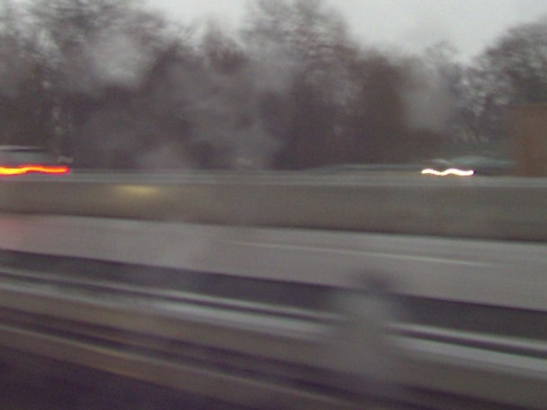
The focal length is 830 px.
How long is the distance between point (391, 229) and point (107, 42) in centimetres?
4879

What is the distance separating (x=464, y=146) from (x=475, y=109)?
0.14m

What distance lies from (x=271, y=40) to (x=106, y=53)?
15427 mm

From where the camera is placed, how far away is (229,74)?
175ft

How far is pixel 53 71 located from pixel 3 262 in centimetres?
4517

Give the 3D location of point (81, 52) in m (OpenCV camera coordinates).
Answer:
(-11.26, -8.61, 47.35)

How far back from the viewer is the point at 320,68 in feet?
187

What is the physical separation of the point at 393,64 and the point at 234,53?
10.4m

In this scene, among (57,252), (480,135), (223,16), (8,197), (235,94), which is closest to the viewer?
(480,135)

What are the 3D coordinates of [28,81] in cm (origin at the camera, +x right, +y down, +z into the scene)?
(-1687, -829, 5577)

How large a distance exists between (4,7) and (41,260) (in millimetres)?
41863

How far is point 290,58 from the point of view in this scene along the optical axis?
49.3 m

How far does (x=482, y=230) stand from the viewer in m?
2.70

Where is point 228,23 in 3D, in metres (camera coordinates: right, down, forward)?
(-2.91, -11.26, 52.17)

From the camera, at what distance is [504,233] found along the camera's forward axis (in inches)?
104

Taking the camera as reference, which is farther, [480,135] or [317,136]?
[317,136]

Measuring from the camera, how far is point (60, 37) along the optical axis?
47713mm

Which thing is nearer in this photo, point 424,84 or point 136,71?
point 136,71

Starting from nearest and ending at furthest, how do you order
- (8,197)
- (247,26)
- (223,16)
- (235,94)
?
(8,197)
(235,94)
(223,16)
(247,26)

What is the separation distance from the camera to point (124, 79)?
5474 centimetres

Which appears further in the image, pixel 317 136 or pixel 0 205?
pixel 317 136

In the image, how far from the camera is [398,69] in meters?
54.2

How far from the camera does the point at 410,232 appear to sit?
2.82 m
